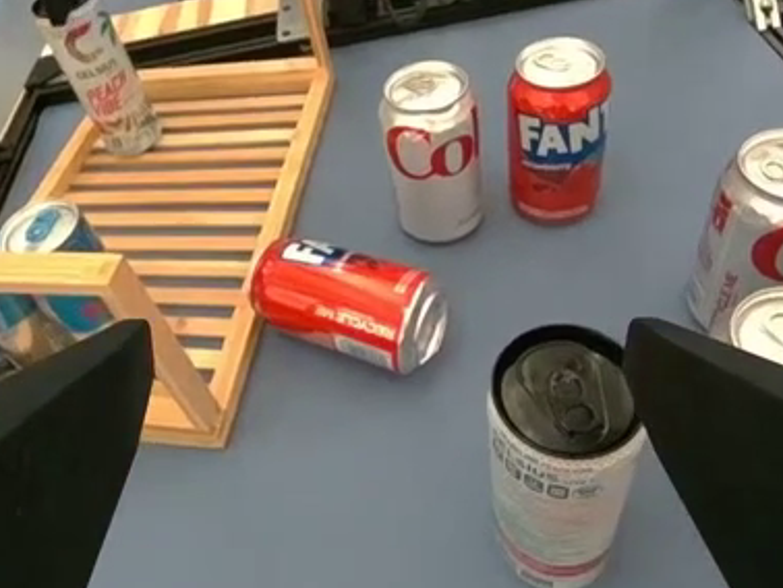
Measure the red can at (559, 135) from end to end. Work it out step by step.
Actual size ≈ 12.7 cm
Edges: (559, 38), (559, 222)
Size in pixels = 222 - 38 = 184 px
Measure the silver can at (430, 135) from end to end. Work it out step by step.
Actual size ≈ 12.7 cm
Edges: (425, 61), (438, 240)
Size in pixels = sqrt((438 - 425)^2 + (240 - 61)^2) = 179 px
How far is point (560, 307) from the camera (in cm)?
43.5
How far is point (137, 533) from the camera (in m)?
0.38
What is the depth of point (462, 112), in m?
0.42
